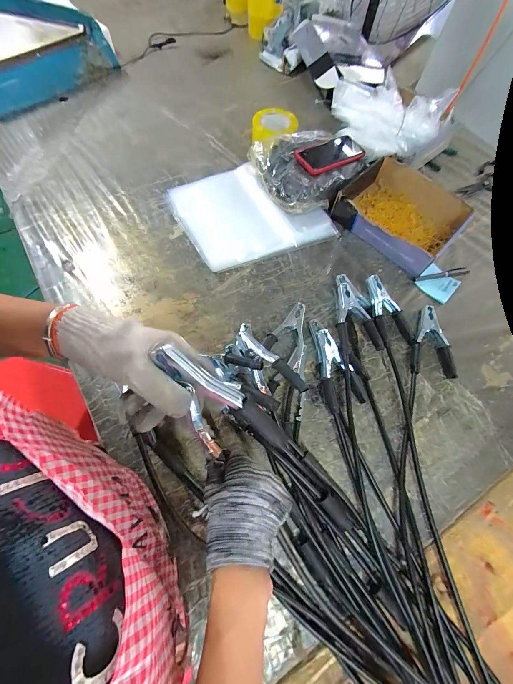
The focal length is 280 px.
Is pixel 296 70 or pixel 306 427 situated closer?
pixel 306 427

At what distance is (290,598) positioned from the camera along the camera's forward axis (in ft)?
1.278

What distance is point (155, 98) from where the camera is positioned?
80.2cm

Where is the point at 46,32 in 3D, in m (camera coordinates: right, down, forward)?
(-0.567, -0.837, 0.758)

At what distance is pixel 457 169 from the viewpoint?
74.4cm

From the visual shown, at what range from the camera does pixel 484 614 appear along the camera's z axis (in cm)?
40.6

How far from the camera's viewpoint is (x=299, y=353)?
1.668ft

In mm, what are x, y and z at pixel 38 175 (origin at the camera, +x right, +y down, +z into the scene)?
(-533, -406, 684)

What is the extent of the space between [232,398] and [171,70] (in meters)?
1.089

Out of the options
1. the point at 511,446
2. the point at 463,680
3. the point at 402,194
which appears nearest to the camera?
the point at 463,680

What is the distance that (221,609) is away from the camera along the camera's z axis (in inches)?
8.66

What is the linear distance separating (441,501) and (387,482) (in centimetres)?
8.8

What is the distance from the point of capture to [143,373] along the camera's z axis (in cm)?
23.0

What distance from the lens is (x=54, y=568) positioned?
15.8 centimetres

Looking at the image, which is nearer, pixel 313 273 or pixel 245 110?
pixel 313 273

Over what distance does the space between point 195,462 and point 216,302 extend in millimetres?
304

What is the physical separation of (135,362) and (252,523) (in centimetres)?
17.9

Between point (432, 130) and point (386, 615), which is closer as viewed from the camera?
point (386, 615)

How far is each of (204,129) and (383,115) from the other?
0.457 metres

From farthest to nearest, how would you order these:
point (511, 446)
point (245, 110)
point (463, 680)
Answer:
point (245, 110) → point (511, 446) → point (463, 680)

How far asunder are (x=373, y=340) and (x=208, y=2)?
54.42 inches

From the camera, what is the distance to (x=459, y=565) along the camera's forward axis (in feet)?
1.407

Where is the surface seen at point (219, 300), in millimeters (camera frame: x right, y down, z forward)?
(-76, -85, 580)
